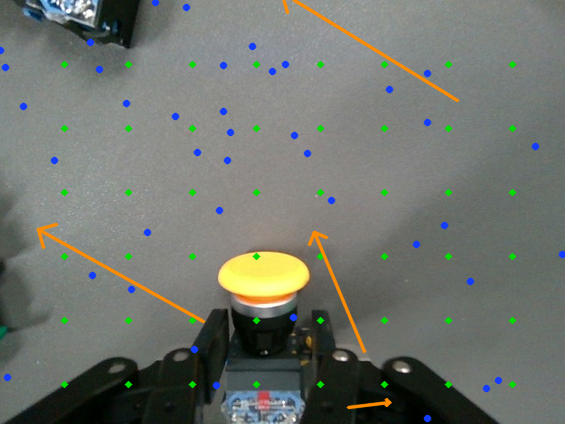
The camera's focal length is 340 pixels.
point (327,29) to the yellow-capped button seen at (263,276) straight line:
112 mm.
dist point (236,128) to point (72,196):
85 mm.
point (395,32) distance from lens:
153 mm.
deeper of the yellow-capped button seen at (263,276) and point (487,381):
Point (487,381).
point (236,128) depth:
158 mm.
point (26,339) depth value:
173 mm.
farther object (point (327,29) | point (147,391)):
Point (327,29).
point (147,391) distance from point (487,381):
173 mm.
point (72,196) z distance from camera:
162 mm.
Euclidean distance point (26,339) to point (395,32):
234 mm.
